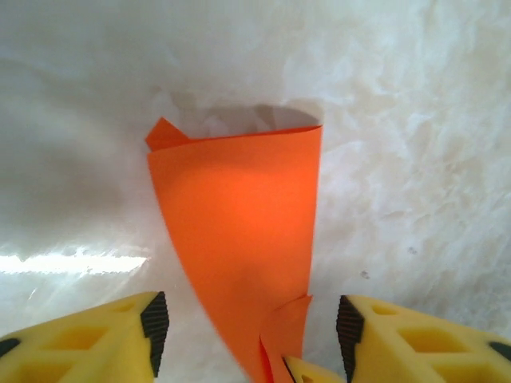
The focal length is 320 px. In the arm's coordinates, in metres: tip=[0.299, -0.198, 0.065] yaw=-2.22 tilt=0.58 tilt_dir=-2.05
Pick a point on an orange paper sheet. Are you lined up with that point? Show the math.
Orange paper sheet: at (236, 195)
Where the gripper would land: (186, 237)
Error right in the image ≈ 0.024 m
Error up in the image ≈ 0.015 m
Image right, in the arm's axes = (cos(yaw), sin(yaw)) = (cos(-2.22), sin(-2.22)) = (-0.605, -0.797)
Image up, in the arm's axes = (-sin(yaw), cos(yaw)) = (0.797, -0.605)
Move = error right · image right + error up · image up = 0.024 · (-0.605, -0.797) + 0.015 · (0.797, -0.605) = (-0.003, -0.028) m
Goal = tip + move = (0.299, -0.198) + (-0.003, -0.028) = (0.296, -0.226) m
Length of the move = √((-0.003)² + (-0.028)²) = 0.028 m
Lined up (within 0.02 m)? 0.028 ≥ 0.02, so no
